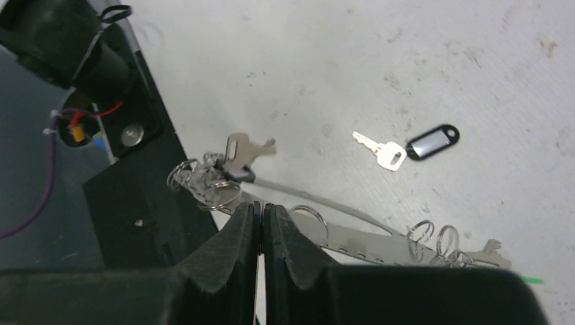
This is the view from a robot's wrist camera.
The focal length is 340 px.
Check whether the distance from the camera to pixel (60,266) exceeds 0.6m.
(A) No
(B) Yes
-> A
Check whether the distance from the camera to pixel (505,107) exceeds 0.1m.
(A) Yes
(B) No
-> A
Check whether the distance from the camera to pixel (53,233) exceeds 0.97m.
(A) Yes
(B) No
-> B
Check whether the distance from the camera to pixel (372,134) exceeds 0.7m.
(A) No
(B) Yes
-> A
Check whether the distance from the camera to pixel (356,28) exceeds 0.61m.
(A) No
(B) Yes
-> A
Check whether the distance from the camera to pixel (320,75) exceeds 0.55m.
(A) Yes
(B) No
-> B
What distance separates pixel (187,224) from the camera?
(A) 0.35m
(B) 0.68m
(C) 1.30m
(D) 2.49m
-> A
Straight-line distance, pixel (60,266) to pixel (356,28)?
(A) 0.23m
(B) 0.43m
(C) 0.12m
-> B
